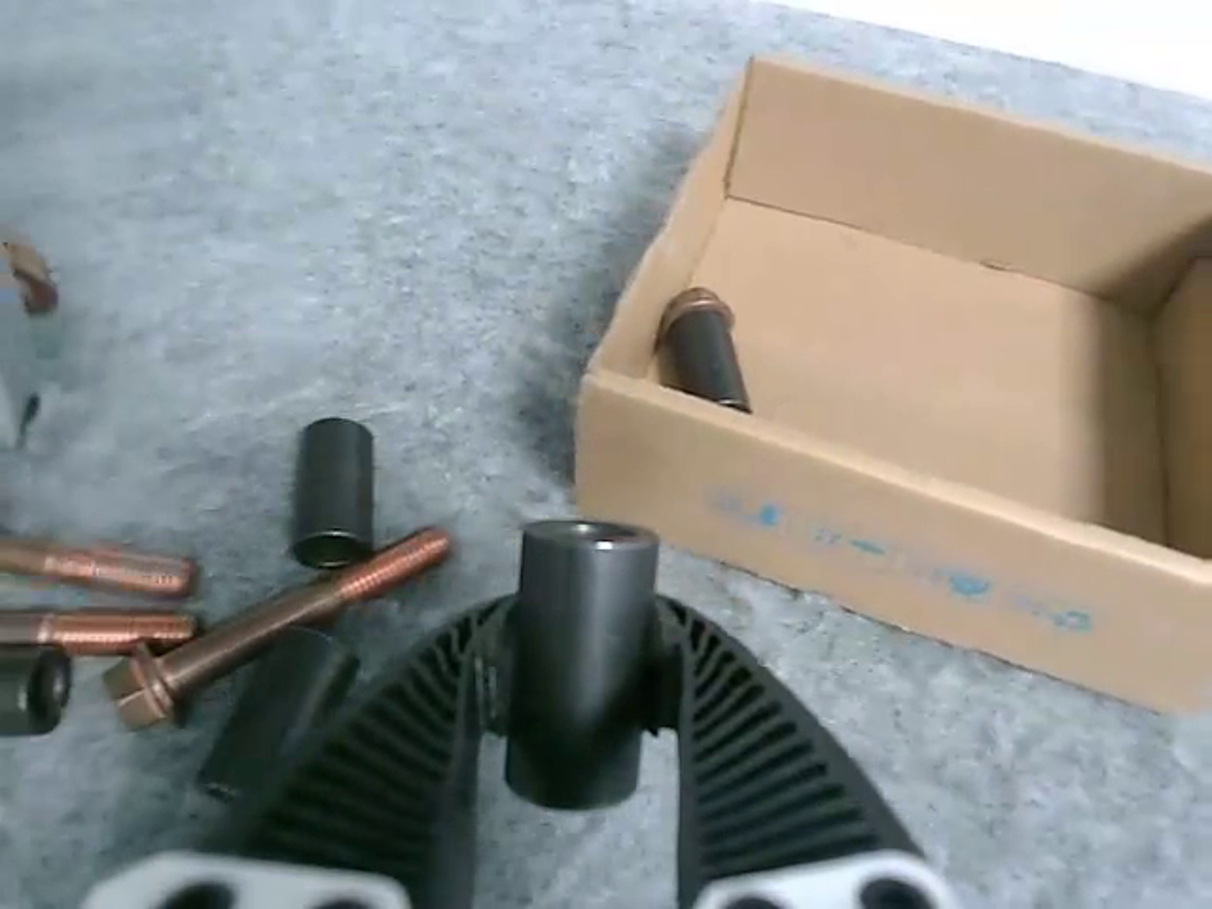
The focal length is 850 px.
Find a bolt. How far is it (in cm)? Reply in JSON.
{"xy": [273, 622], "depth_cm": 18.0}
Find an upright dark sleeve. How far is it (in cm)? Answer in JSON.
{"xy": [582, 644], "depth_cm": 11.3}
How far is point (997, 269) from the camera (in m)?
0.279
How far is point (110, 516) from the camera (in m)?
0.199
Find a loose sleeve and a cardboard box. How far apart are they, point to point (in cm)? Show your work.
Loose sleeve: at (332, 495), depth ≈ 19.2 cm
Cardboard box: at (872, 548), depth ≈ 17.9 cm
Gap across the image ≈ 11.8 cm
Depth gap = 19.2 - 17.9 = 1.3 cm
Total distance = √(gap across the image² + depth gap²) = √(11.8² + 1.3²) = 11.9 cm
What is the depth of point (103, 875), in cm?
15.6
